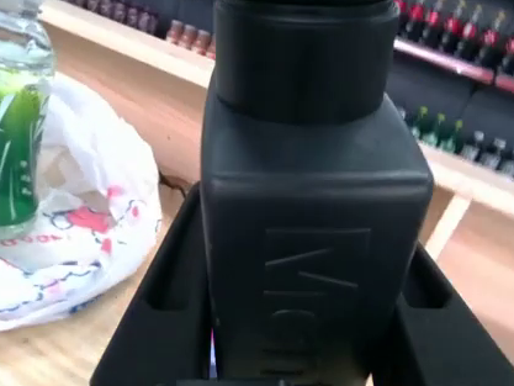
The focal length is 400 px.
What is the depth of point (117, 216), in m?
0.424
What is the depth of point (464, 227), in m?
0.496
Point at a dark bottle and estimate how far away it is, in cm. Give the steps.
Pixel: (470, 32)
Edge pixels: (461, 58), (481, 8)
Size in pixels = √((481 − 461)² + (58 − 8)²) = 54 px
True size ≈ 22.9 cm
Distance = focal length × true size / size in pixels = 400 × 22.9 / 54 = 169.6 cm
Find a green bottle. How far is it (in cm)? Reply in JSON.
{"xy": [454, 137], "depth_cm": 178.4}
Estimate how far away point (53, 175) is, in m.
0.450
